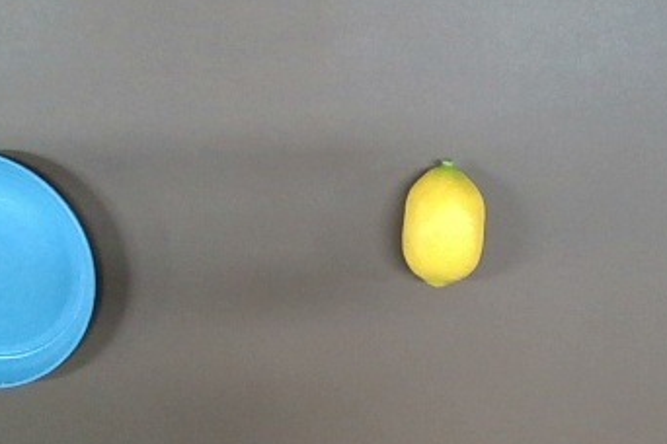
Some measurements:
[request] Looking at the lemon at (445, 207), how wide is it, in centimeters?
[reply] About 5.6 centimeters
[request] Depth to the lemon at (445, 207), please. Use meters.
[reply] About 0.523 meters
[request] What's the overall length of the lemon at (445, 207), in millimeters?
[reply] About 88 millimeters
